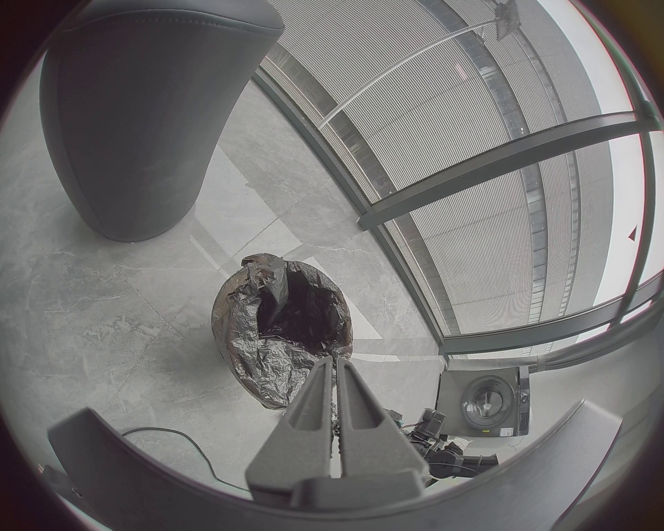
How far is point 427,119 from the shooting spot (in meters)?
0.60

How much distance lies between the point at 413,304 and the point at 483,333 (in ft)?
2.80

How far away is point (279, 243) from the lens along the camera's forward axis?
1.868ft

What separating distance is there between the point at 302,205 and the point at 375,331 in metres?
0.66

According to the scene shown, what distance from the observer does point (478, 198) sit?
0.70 metres

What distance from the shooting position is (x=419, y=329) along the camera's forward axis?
1.22 m

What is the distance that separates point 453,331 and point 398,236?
3.743 feet

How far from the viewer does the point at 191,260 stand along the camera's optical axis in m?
0.37

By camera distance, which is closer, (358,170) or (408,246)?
(358,170)

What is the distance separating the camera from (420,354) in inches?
44.94

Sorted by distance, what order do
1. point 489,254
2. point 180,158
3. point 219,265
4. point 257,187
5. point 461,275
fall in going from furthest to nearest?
1. point 461,275
2. point 489,254
3. point 257,187
4. point 219,265
5. point 180,158

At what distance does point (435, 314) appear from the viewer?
4.520 feet

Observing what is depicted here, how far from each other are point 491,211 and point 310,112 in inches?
42.34

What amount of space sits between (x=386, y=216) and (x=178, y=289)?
87.2 centimetres

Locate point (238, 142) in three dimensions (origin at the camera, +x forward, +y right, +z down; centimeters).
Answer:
(53.0, -34.3, -45.2)

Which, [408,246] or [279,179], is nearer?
[279,179]

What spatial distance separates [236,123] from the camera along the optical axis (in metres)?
0.53

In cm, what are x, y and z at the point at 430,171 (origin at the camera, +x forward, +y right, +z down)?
(75.4, 48.4, -46.4)

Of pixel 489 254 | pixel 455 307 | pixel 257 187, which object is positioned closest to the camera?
pixel 257 187

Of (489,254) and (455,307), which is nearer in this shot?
(489,254)

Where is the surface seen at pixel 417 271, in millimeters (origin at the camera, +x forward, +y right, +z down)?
(1178, 591, 37)

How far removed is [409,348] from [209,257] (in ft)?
3.83

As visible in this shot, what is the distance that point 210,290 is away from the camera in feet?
1.27
